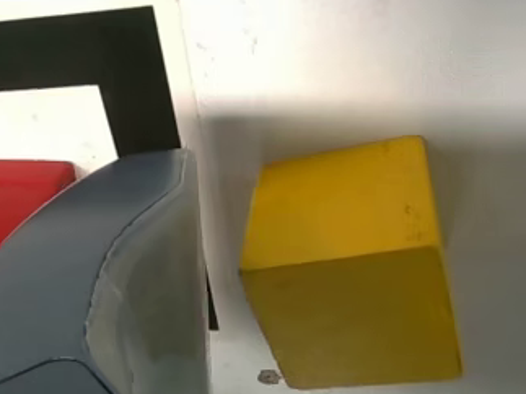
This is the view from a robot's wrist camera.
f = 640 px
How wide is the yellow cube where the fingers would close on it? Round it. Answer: Something like 4 cm.
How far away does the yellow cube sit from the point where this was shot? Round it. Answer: Somewhere near 13 cm.
